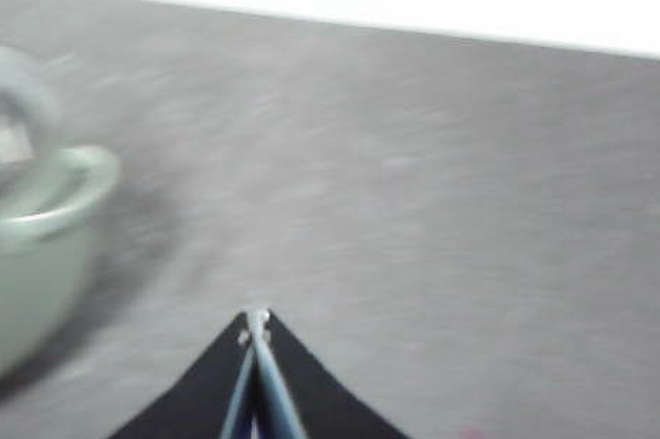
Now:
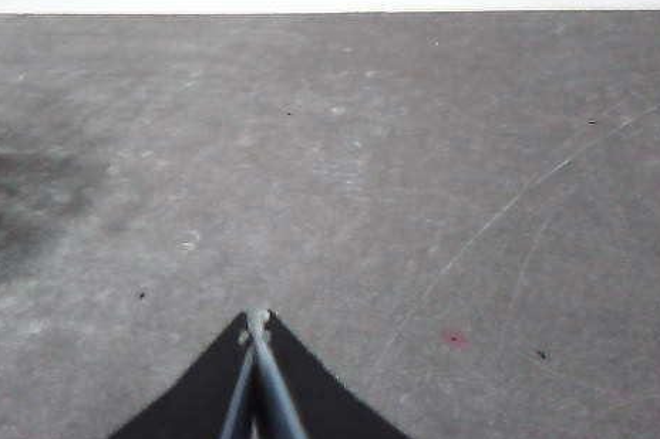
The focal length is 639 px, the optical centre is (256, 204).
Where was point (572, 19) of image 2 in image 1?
[636, 67]
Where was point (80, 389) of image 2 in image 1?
out of view
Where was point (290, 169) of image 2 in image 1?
[353, 227]
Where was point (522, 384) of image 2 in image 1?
out of view
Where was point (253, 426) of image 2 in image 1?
on the gripper
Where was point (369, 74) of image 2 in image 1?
[431, 117]
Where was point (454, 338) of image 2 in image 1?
[482, 430]
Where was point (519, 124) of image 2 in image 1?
[567, 198]
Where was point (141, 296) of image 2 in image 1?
hidden
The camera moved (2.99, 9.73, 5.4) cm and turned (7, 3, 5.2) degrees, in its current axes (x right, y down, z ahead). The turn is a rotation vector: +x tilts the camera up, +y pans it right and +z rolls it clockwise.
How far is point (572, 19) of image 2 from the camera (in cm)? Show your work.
In image 1: (636, 67)
Lens distortion: small
Without the rotation = (636, 67) rotated by (-7, -3, -5.2) degrees = (575, 119)
Parallax in y = 119 - 19 = 100 px
Pixels from centre = 119 - 204 = -85 px
Depth = (focal length · move down - pixels from centre · move ahead) / parallax = (639 · 9.73 - (-85) · 5.4) / 100 = (6217.47 - (-459)) / 100 = 6676.47 / 100 = 66.8 cm
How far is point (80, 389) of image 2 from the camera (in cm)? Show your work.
In image 1: out of view, so can't triangulate
Depth ≈ 28.8 cm
